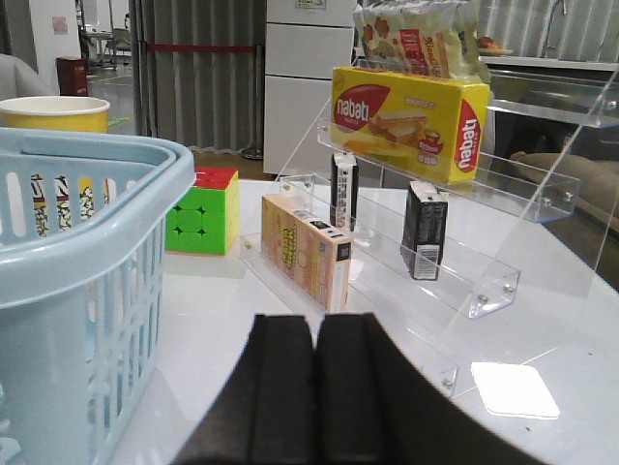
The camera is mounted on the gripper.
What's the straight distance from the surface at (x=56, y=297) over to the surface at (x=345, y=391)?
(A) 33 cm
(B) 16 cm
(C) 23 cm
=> B
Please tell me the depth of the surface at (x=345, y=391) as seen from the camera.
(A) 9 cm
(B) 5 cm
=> A
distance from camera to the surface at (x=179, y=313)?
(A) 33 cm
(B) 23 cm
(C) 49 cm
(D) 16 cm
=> C
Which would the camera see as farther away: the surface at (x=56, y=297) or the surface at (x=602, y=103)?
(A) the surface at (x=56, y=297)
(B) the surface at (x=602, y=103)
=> B
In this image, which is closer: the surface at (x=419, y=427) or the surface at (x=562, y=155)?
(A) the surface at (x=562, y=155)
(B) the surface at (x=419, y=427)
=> B
